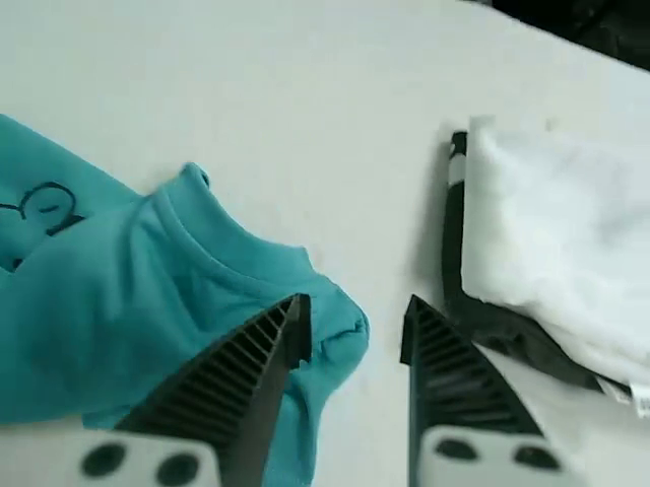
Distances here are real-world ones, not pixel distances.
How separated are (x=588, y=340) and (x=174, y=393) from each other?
20.3 centimetres

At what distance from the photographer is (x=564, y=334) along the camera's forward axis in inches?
8.69

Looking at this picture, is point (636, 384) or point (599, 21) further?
point (599, 21)

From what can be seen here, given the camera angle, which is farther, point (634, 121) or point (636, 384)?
point (634, 121)

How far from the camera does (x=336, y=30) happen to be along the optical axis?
336 millimetres

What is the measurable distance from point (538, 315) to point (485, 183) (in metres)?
0.081

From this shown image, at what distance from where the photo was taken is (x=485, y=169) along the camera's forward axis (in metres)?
0.265

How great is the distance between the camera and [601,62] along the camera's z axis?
383mm

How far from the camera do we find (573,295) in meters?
0.231

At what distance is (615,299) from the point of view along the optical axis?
9.50 inches

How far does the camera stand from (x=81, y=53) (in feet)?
0.927

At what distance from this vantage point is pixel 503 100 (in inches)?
13.35

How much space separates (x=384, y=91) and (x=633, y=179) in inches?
6.79

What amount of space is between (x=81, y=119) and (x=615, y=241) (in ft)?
1.048

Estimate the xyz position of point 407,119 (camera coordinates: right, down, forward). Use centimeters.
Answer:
(5.1, -8.6, 31.4)

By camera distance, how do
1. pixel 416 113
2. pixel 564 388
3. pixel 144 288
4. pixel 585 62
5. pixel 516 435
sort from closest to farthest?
1. pixel 516 435
2. pixel 144 288
3. pixel 564 388
4. pixel 416 113
5. pixel 585 62

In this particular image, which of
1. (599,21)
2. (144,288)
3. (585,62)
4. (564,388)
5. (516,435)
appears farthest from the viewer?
(599,21)

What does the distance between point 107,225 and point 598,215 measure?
273mm

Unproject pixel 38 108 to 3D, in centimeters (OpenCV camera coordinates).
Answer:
(-16.8, -7.7, 26.1)

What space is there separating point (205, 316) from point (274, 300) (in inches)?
1.26

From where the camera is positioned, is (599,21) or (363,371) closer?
(363,371)

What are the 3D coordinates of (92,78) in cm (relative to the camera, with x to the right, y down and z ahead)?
(-14.5, -10.0, 27.7)

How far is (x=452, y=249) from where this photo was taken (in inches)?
10.32
